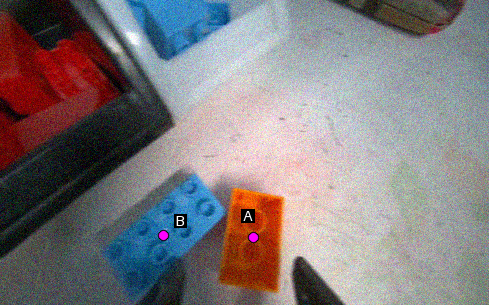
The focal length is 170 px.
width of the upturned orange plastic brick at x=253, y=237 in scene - 3.1 cm
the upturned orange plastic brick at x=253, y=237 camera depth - 9.8 cm
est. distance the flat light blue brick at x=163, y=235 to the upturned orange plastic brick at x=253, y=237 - 5.0 cm
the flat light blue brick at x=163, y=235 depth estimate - 9.5 cm
